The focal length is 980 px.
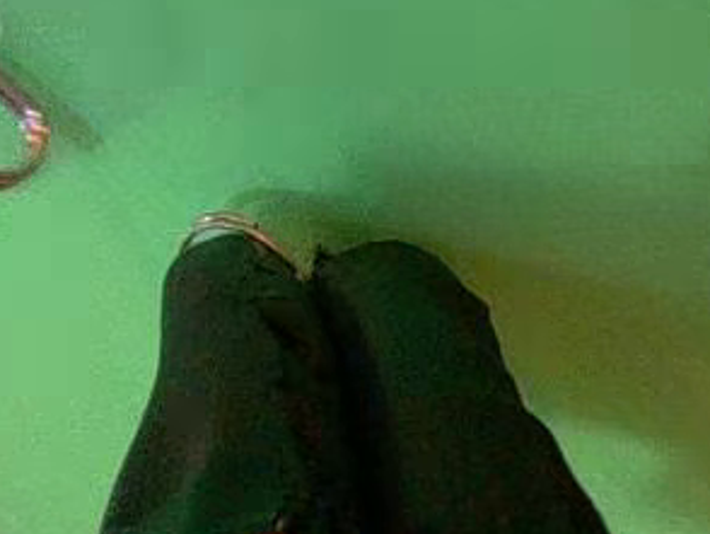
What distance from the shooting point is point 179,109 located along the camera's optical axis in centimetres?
10.4

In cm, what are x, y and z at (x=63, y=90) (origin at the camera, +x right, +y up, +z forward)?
(-3.4, 2.0, 10.7)

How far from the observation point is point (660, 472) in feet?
0.43

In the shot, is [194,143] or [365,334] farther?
[194,143]

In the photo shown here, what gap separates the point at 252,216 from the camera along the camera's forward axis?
0.11m

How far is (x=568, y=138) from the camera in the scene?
0.09 meters

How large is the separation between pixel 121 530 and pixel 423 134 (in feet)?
0.16

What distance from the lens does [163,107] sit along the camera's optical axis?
0.10 meters

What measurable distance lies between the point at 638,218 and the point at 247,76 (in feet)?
0.13

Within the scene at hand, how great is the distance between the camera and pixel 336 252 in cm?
11.2

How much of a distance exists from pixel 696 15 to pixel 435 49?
0.02 meters

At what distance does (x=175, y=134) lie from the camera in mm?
107

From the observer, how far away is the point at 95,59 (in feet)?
0.34

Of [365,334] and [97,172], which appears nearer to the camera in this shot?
[365,334]

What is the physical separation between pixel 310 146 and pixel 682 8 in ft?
0.13

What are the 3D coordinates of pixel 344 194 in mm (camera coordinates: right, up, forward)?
(-1, 8, 106)
